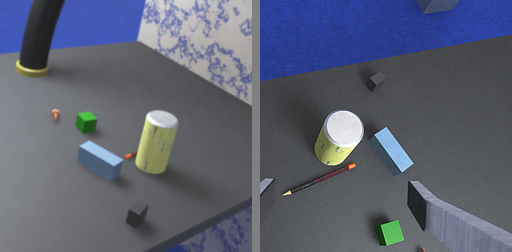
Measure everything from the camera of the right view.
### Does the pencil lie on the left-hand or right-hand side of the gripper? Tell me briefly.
left

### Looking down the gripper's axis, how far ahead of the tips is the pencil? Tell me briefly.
36.6 cm in the pointing direction.

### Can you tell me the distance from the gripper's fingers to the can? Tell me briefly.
Distance is 29.0 cm.

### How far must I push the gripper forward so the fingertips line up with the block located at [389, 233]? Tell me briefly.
32.2 cm from the fingertips.

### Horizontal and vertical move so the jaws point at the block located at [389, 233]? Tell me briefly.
Jog 8.1 cm right and 18.2 cm down.

